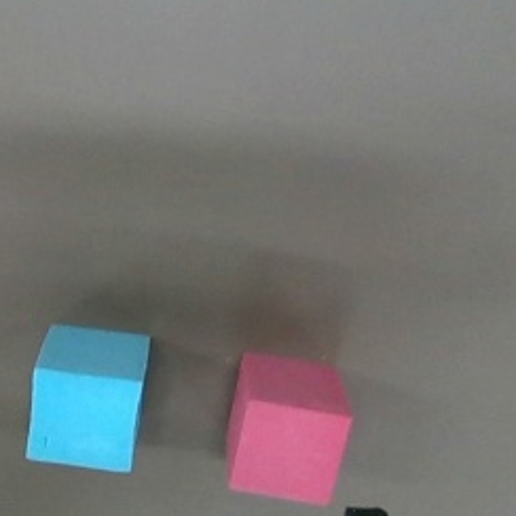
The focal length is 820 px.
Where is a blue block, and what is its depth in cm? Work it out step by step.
Location: (91, 371)
Edge pixels: (77, 464), (96, 330)
Size in pixels = √((96 − 77)² + (464 − 330)²) = 135 px
Actual size ≈ 7.8 cm
Depth = focal length × actual size / size in pixels = 820 × 7.8 / 135 = 47.4 cm
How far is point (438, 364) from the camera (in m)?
0.504
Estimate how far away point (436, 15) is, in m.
0.441
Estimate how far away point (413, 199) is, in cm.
47.3
